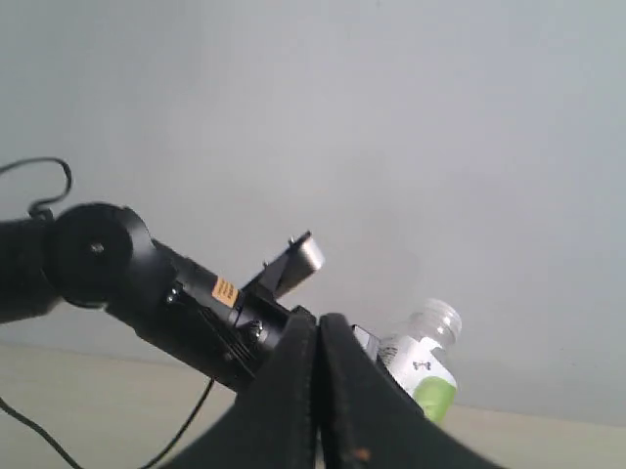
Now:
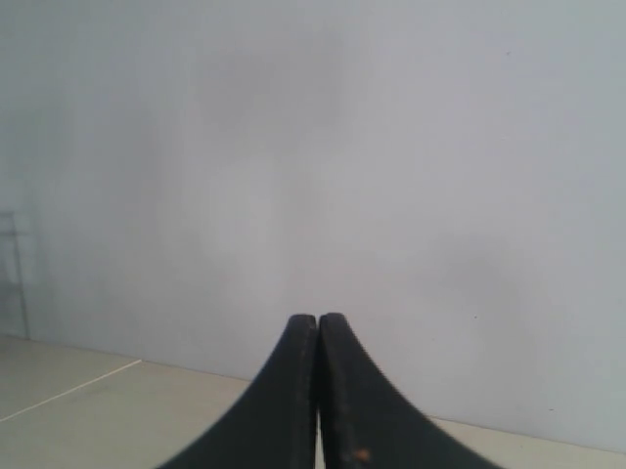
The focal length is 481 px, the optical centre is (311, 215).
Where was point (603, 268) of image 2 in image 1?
[461, 236]
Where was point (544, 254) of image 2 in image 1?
[409, 223]
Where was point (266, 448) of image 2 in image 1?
on the gripper
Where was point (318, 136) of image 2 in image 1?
[176, 92]
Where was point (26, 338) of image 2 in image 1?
out of view
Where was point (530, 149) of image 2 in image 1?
[398, 117]
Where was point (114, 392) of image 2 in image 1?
out of view
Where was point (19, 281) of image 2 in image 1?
out of view
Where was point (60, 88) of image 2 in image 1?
out of view
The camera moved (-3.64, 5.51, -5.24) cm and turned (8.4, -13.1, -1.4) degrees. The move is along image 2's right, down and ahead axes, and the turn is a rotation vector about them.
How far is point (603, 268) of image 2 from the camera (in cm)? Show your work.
Match in image 1: (461, 236)
Lens distortion: small
Corrected for the turn = (461, 236) rotated by (-8.4, 13.1, 1.4) degrees = (596, 320)
Shift in y = 320 − 268 = 52 px
Pixels from centre = 320 − 215 = 105 px
Depth = (focal length × move down − pixels from centre × move ahead) ÷ shift = (481 × 5.51 − 105 × (-5.24)) ÷ 52 = (2650.31 − (-550.2)) ÷ 52 = 3200.51 ÷ 52 = 61.5 cm
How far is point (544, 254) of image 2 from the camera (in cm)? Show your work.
Match in image 1: (409, 223)
Lens distortion: small
Corrected for the turn = (409, 223) rotated by (-8.4, 13.1, 1.4) degrees = (533, 302)
Shift in y = 302 − 254 = 48 px
Pixels from centre = 302 − 215 = 87 px
Depth = (focal length × move down − pixels from centre × move ahead) ÷ shift = (481 × 5.51 − 87 × (-5.24)) ÷ 48 = (2650.31 − (-455.88)) ÷ 48 = 3106.19 ÷ 48 = 64.7 cm
